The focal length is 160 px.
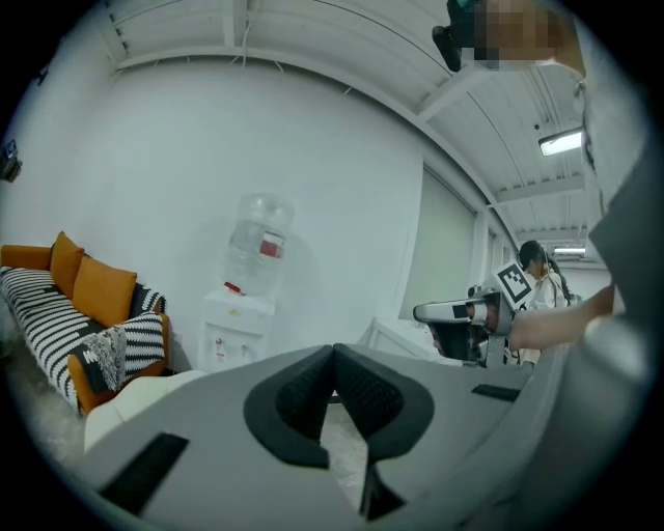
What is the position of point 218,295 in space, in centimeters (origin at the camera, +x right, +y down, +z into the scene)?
(-45.5, 12.9, 55.9)

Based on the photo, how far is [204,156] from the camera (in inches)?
28.56

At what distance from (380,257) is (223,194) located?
3.686ft

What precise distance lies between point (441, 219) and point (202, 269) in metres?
2.272

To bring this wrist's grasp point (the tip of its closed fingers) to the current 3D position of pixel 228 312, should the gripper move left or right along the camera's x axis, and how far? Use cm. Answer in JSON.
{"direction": "left", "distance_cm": 40.3}

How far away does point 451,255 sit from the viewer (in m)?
1.642

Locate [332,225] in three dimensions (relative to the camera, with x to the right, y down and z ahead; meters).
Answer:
(0.024, -0.250, 0.994)

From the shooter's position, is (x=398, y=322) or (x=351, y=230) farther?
(x=398, y=322)

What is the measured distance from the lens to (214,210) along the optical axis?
0.774 m

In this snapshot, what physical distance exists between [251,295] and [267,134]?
3.443 ft

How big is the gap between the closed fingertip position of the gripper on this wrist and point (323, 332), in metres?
0.961

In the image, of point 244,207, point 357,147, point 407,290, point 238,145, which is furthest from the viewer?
point 407,290

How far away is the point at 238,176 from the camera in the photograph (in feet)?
2.648

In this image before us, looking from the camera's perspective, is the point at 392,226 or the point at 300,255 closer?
the point at 300,255

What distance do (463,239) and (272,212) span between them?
2396mm

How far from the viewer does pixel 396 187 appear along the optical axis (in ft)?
3.810

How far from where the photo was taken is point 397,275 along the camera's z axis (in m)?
1.168

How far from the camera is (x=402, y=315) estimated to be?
4.407 feet

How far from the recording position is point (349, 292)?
3.399 feet

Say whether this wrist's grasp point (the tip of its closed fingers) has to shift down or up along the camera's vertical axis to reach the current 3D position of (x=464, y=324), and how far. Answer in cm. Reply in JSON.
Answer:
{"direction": "down", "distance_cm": 3.3}

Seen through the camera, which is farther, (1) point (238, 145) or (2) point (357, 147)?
(2) point (357, 147)

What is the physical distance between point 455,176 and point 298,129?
6.247ft

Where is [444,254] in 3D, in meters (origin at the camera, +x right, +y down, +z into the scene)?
(1.354, -0.109, 1.579)

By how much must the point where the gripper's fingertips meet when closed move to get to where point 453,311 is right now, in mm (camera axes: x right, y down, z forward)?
(167, 14, 69)

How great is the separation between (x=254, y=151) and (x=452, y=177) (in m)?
2.159

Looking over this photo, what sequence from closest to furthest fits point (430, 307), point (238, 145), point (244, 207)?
point (430, 307) → point (244, 207) → point (238, 145)

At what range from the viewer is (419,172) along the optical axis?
49.67 inches
